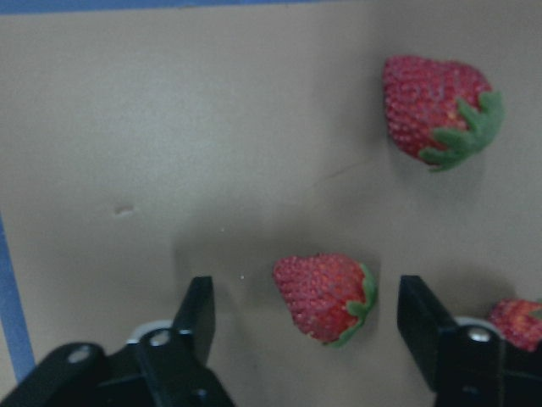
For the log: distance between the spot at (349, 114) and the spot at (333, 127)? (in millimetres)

7 mm.

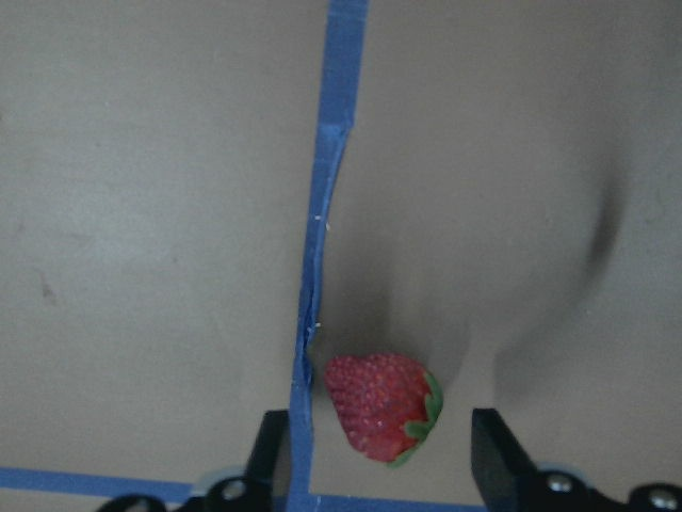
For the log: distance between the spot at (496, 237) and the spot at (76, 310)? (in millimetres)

132 mm.

